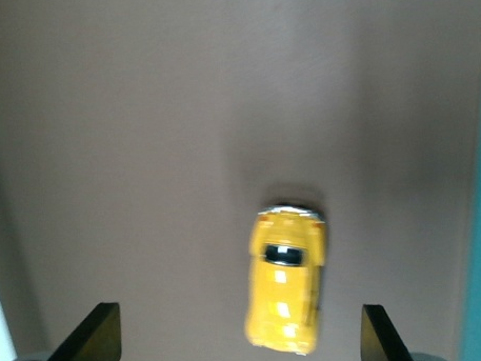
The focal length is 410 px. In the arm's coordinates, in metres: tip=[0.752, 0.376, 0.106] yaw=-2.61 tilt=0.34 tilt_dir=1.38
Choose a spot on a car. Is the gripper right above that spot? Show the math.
Car: at (286, 282)
Where the gripper would land: (291, 197)
Offset right in the picture ≈ 0.003 m
Offset up in the picture ≈ -0.042 m
Picture right, in the arm's axes = (cos(yaw), sin(yaw)) = (cos(-2.61), sin(-2.61)) = (-0.862, -0.507)
Picture up, in the arm's axes = (-sin(yaw), cos(yaw)) = (0.507, -0.862)
Move = offset right * picture right + offset up * picture up = 0.003 * (-0.862, -0.507) + (-0.042) * (0.507, -0.862) = (-0.024, 0.035) m
New position = tip + move = (0.752, 0.376) + (-0.024, 0.035) = (0.728, 0.411) m
Length of the move = sqrt((-0.024)^2 + 0.035^2) = 0.042 m
Lined up (within 0.02 m)? 0.042 >= 0.02, so no
